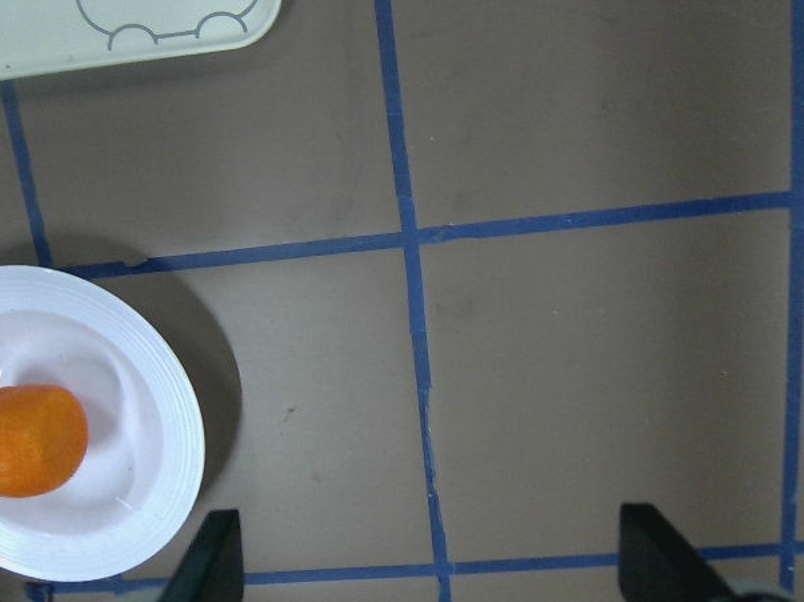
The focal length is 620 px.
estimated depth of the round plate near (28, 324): 40.7 cm
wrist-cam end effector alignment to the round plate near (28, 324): 24.6 cm to the left, 1.7 cm up
